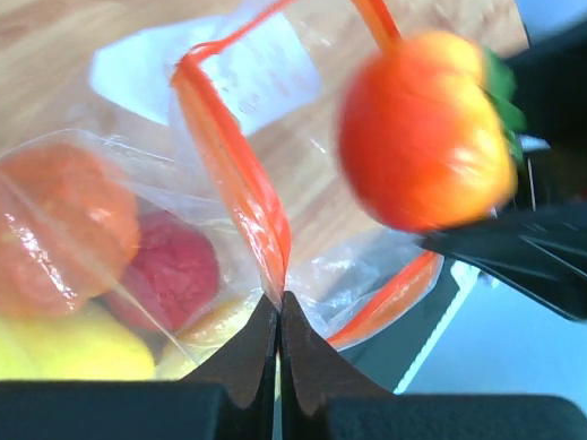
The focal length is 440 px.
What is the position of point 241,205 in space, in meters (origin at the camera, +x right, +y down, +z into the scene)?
(-0.015, -0.004, 0.127)

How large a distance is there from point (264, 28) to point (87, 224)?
0.675 feet

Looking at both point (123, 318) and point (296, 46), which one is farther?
point (296, 46)

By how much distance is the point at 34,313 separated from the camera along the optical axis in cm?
20.7

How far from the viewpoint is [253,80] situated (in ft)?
1.083

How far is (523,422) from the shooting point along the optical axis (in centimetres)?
3.1

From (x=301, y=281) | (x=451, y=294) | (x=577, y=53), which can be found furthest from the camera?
(x=451, y=294)

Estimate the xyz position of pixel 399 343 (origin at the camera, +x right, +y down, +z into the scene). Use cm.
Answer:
(10.0, 11.6, 41.2)

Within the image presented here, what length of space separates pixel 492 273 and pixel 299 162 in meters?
0.198

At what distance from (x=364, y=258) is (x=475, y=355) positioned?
0.663 feet

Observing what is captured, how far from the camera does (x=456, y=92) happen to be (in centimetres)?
15.0

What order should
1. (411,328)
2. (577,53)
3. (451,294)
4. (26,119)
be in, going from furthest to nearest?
(451,294), (411,328), (26,119), (577,53)

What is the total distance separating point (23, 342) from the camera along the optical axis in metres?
0.207

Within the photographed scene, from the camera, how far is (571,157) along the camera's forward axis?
21.4cm

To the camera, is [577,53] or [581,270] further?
[577,53]

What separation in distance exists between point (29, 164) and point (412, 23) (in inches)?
14.52

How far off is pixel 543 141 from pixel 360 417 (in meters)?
0.272

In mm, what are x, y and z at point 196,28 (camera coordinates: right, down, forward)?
(-66, -128, 300)

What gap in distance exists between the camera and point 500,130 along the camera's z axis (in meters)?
0.155

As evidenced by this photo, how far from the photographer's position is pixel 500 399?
0.105 feet

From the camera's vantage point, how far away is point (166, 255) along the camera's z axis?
253 millimetres

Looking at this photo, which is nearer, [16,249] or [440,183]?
[440,183]

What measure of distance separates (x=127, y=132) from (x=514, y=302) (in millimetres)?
479
